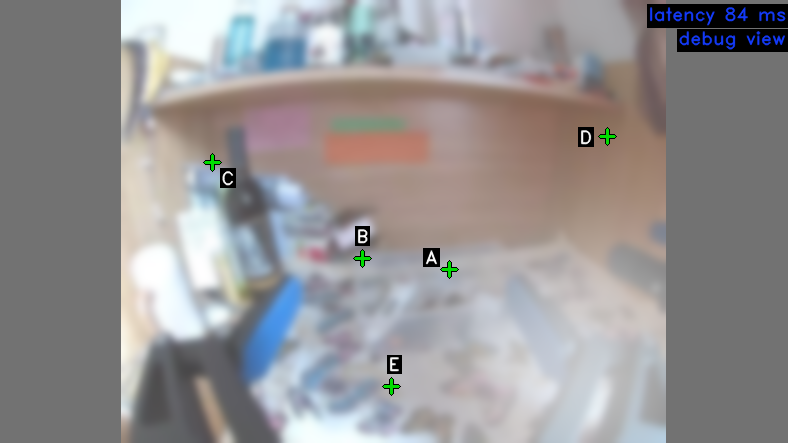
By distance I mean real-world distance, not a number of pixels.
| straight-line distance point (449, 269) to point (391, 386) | 27.6 centimeters |
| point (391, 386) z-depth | 25.7 centimeters |
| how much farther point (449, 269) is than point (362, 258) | 6.7 centimeters |
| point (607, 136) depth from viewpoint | 33.5 centimeters |
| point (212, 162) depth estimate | 44.5 centimeters |
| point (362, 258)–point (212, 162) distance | 38.8 centimeters |
